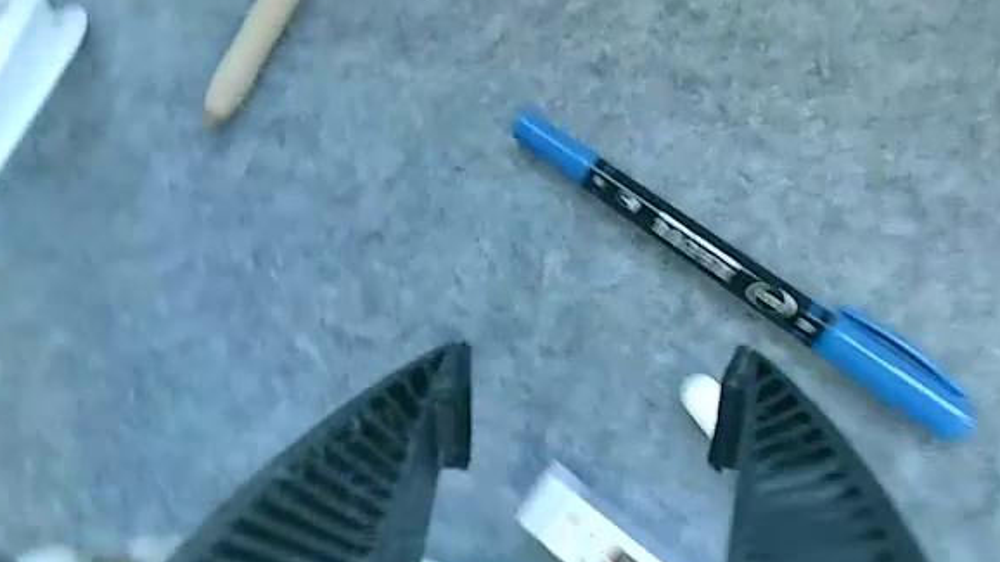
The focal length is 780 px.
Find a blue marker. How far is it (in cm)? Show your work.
Position in the image: (743, 274)
Edge pixels: (529, 112), (974, 428)
Size in pixels = √((974 - 529)² + (428 - 112)²) = 546 px
Actual size ≈ 14.2 cm
Depth = focal length × actual size / size in pixels = 780 × 14.2 / 546 = 20.3 cm
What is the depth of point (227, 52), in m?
0.25
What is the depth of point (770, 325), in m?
0.21
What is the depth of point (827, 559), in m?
0.08
